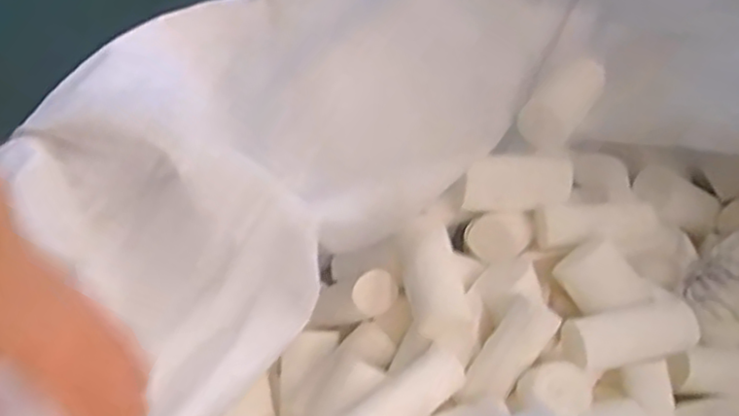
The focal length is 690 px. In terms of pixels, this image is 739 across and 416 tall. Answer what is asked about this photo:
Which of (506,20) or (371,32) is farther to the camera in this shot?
(506,20)

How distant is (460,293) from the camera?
66.8 centimetres

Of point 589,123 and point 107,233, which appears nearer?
point 107,233

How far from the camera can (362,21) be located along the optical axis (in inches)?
28.17

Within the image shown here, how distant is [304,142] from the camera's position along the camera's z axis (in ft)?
2.115

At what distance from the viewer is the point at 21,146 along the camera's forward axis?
1.650ft

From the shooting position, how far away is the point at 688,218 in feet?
2.612

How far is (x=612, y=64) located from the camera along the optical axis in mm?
818

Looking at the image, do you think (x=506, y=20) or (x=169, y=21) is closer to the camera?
(x=169, y=21)

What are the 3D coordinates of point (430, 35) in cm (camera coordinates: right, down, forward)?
(6.4, -18.1, 72.7)

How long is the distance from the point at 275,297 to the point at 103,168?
0.164m

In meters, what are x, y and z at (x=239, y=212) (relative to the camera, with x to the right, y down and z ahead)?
(-0.101, 0.003, 0.542)

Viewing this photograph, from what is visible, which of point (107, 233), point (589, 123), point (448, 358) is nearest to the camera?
point (107, 233)

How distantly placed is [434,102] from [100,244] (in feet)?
1.160

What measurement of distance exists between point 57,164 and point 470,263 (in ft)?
1.326

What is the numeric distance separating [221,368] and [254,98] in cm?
26.4

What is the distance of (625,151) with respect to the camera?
2.839 ft

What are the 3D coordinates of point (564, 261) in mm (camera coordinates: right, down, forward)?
(201, 56, 715)

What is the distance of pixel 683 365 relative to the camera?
0.688 m

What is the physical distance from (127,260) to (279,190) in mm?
128

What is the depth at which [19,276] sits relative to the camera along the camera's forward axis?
352 millimetres

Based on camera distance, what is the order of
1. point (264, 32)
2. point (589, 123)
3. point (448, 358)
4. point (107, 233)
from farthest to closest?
point (589, 123), point (264, 32), point (448, 358), point (107, 233)

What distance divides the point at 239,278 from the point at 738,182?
0.665 metres
